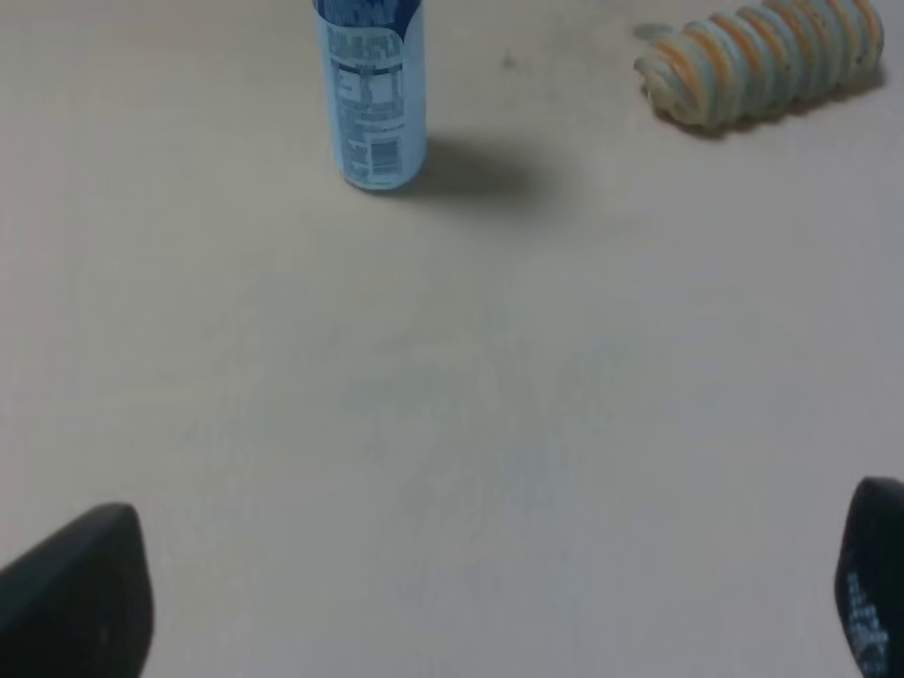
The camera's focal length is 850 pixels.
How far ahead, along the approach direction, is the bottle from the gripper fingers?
Close to 28.7 cm.
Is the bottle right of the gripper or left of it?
My answer: left.
